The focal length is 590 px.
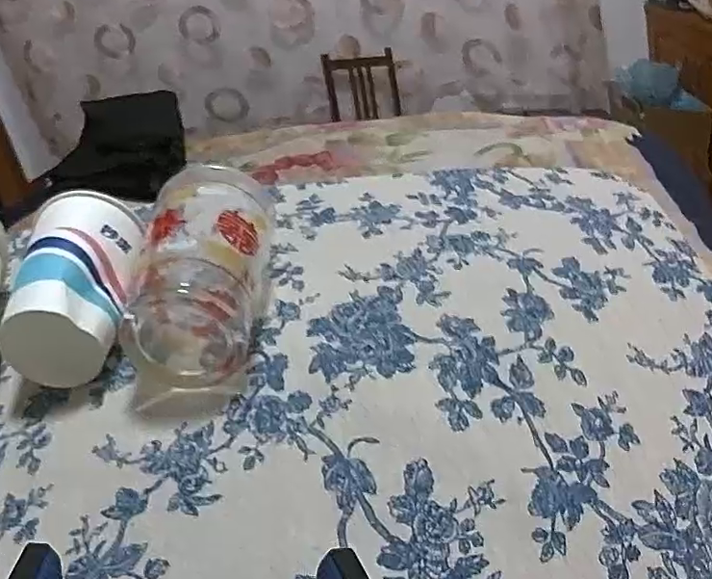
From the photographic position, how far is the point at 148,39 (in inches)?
75.47

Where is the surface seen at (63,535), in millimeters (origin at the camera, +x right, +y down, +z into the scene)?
(-103, 87, 179)

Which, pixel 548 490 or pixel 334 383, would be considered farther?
pixel 334 383

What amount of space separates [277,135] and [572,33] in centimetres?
117.5

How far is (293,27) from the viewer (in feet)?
6.278

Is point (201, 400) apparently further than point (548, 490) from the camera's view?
Yes

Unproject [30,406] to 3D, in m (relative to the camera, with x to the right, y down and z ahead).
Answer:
(-0.151, 0.052, 0.243)

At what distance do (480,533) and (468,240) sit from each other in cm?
18.4

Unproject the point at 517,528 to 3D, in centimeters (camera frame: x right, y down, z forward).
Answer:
(5.4, 7.0, 17.1)

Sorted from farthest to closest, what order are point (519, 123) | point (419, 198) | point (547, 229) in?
point (519, 123) > point (419, 198) > point (547, 229)

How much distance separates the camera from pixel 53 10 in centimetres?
182.1

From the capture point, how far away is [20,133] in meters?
2.039

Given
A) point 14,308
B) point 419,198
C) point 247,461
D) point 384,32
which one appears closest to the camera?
point 247,461

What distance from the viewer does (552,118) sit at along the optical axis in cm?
132.2

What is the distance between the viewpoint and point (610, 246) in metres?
0.308

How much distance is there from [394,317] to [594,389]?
0.096 m

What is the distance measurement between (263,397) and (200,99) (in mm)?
2015

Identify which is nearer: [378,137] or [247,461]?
[247,461]

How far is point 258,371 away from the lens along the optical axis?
24.7 cm

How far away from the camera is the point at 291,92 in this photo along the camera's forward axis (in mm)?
2038

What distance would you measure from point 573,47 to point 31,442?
2.105m

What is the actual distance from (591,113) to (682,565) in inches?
82.59

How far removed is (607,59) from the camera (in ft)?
6.127
